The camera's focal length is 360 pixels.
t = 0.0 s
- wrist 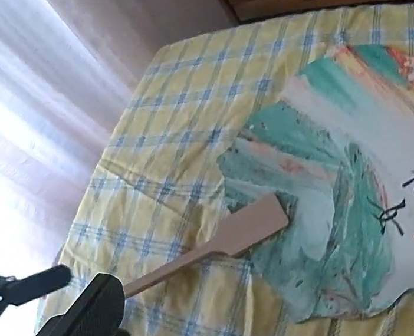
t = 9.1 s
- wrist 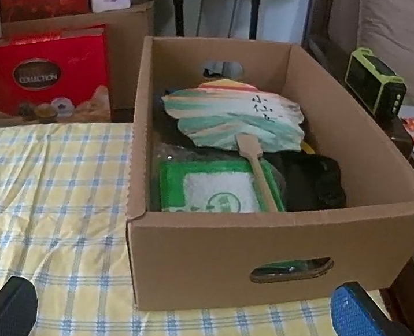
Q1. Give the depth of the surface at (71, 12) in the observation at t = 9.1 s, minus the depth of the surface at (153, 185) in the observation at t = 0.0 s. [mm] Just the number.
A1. 458

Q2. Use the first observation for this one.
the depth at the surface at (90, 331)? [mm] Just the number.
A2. 84

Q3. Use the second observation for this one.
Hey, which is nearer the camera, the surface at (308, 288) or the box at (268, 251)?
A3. box at (268, 251)

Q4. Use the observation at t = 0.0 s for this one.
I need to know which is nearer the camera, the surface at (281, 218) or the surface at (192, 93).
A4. surface at (281, 218)

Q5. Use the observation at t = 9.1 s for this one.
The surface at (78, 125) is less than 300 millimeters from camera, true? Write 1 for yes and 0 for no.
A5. 0

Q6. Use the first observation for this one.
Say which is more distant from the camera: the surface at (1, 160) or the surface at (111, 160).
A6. surface at (1, 160)

